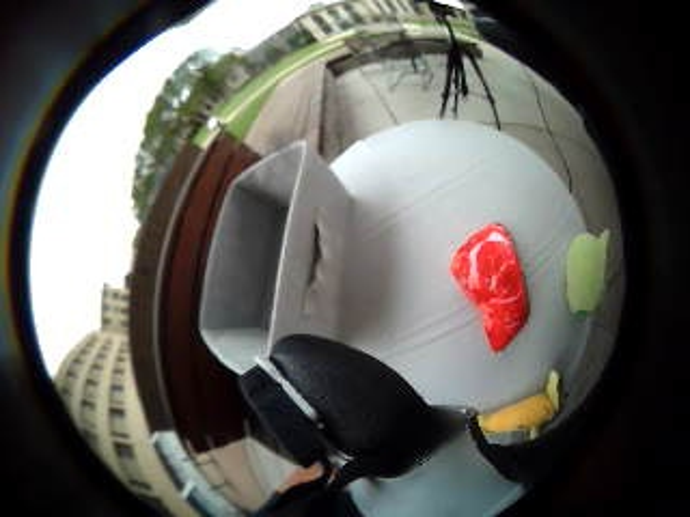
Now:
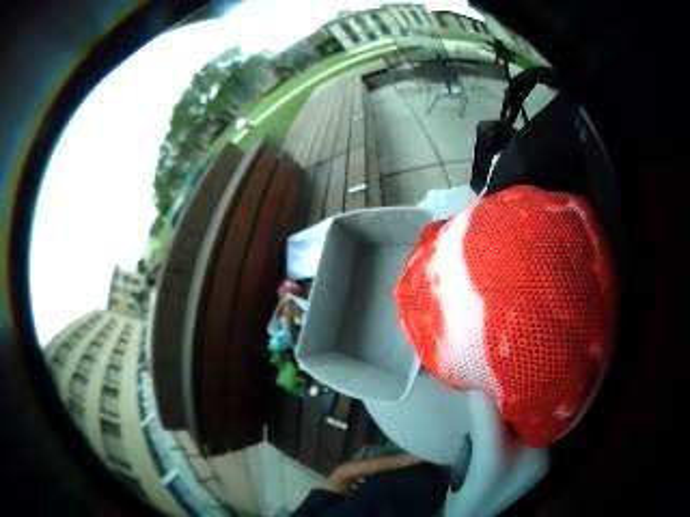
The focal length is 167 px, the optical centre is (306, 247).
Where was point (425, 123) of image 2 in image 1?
[389, 100]
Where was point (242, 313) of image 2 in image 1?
hidden
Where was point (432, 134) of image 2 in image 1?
[393, 109]
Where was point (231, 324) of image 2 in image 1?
[195, 318]
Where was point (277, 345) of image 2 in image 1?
hidden
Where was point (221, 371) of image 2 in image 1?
[190, 367]
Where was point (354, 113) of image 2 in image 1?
[312, 97]
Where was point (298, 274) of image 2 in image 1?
hidden
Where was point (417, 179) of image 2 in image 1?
hidden
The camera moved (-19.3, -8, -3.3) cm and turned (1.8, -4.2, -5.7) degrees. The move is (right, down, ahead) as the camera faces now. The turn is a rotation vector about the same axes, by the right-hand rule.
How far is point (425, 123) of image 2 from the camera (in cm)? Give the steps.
Same point in image 1: (389, 100)
Lens distortion: too large to triangulate
Estimated depth ≈ 125.6 cm
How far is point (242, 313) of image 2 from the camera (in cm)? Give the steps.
Same point in image 1: hidden, so can't triangulate
Estimated depth ≈ 96.2 cm
